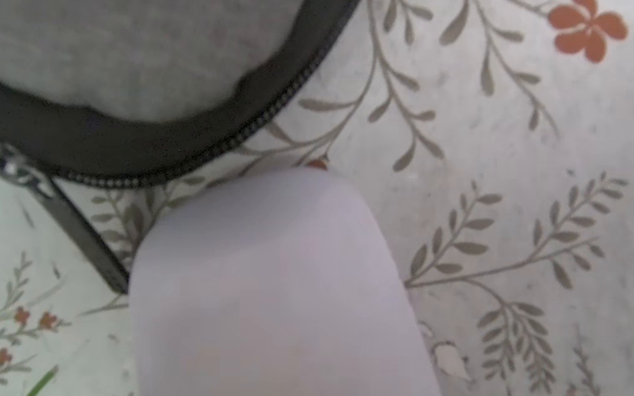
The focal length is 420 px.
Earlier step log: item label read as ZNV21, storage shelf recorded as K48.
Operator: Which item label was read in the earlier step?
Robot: ZNV21
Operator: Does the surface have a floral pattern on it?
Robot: Yes, the surface is printed with flowers and leafy stems.
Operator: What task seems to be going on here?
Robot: Possibly handling a zipped fabric case
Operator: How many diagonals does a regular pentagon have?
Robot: A regular pentagon has five diagonals.
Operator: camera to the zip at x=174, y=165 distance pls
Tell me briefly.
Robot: Somewhere near 3.0 inches.
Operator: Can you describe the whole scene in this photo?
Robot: A smooth, pale, rounded object fills the lower middle of the view, in front of a light surface printed with leafy sprigs and reddish flowers. At the upper left is part of a grey fabric item with a dark border and a zip. The picture is slightly blurry.
